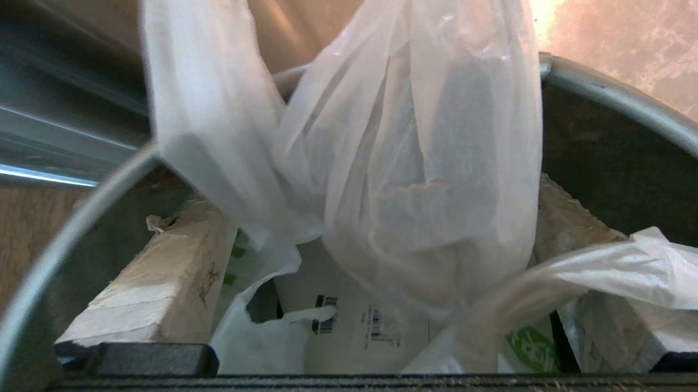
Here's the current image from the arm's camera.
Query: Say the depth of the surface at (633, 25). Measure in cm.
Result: 37.0 cm
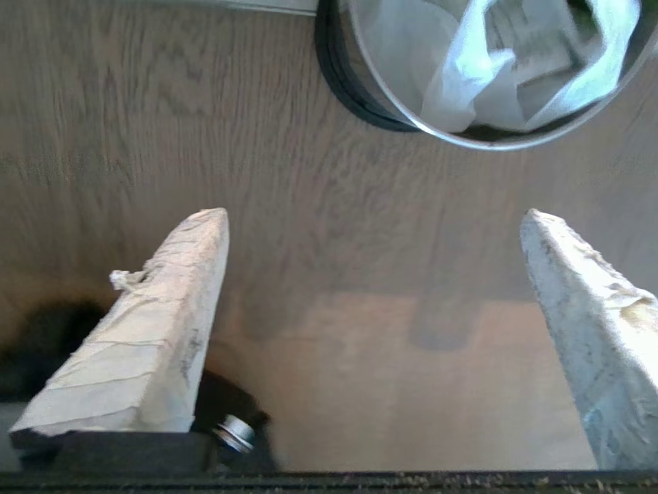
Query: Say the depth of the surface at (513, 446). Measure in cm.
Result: 77.4 cm
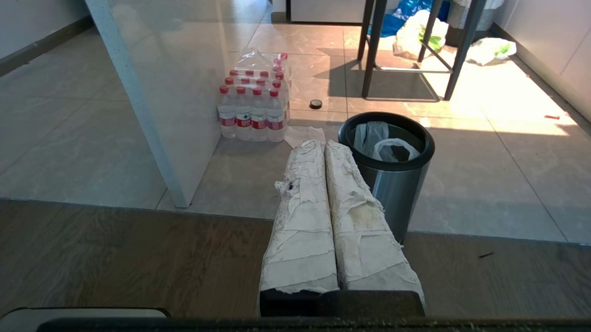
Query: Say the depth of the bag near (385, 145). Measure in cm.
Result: 66.2 cm
